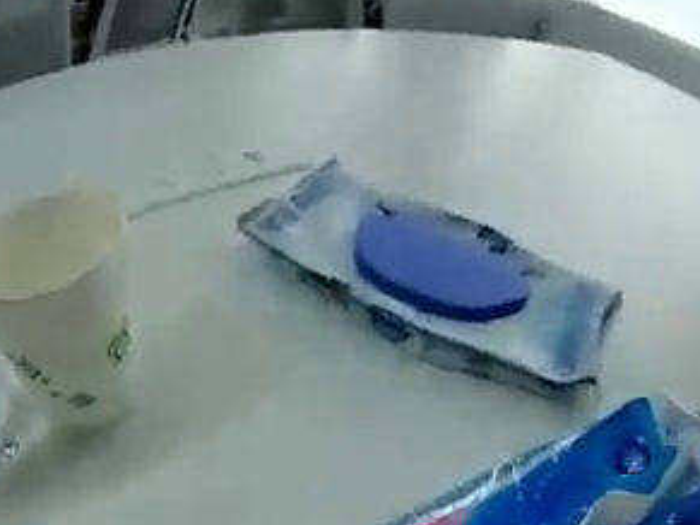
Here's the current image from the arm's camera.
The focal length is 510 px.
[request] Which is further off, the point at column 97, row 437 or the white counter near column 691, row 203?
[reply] From the camera's viewpoint, the farther of the point at column 97, row 437 and the white counter near column 691, row 203 is the white counter near column 691, row 203.
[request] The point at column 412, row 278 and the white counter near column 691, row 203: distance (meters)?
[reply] The distance separating the point at column 412, row 278 and the white counter near column 691, row 203 is roughly 0.359 meters.
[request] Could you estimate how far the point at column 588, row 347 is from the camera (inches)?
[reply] Relative to the camera, the point at column 588, row 347 sits at a depth of 9.4 inches.
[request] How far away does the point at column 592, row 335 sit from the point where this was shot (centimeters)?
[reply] From where the picture was taken, the point at column 592, row 335 is about 24.7 centimeters away.
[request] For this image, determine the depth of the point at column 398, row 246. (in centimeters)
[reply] Looking through the camera, the point at column 398, row 246 is about 30.1 centimeters away.
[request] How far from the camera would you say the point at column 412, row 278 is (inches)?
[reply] The depth of the point at column 412, row 278 is 10.9 inches.
